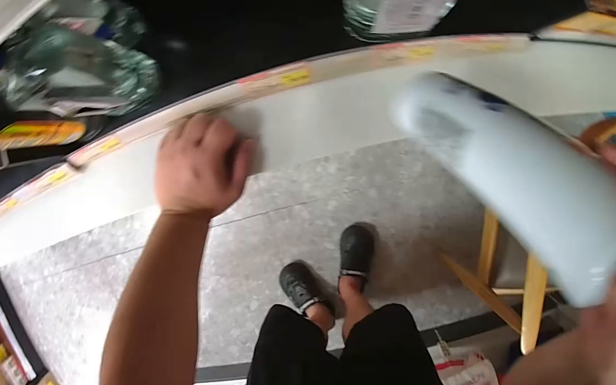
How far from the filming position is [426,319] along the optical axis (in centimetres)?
123.2

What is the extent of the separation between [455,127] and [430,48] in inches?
6.84

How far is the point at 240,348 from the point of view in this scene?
130.7cm

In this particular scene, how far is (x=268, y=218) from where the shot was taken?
120.3 cm

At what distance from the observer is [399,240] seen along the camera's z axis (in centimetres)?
120.0

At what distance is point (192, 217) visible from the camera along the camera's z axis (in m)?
0.326

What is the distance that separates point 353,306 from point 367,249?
21.8cm

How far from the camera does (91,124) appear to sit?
13.18 inches

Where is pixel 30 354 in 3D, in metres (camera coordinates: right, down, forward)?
(-1.554, 0.838, 1.246)

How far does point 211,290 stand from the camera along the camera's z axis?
124.9 cm

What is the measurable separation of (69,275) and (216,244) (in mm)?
794

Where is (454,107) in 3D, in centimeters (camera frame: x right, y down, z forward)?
(9.3, -5.6, 19.7)

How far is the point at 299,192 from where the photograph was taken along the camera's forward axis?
1.166 metres

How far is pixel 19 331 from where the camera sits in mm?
1257

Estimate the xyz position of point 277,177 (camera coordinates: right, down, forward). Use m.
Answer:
(-0.107, -0.053, 1.181)

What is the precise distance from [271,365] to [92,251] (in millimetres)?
1087
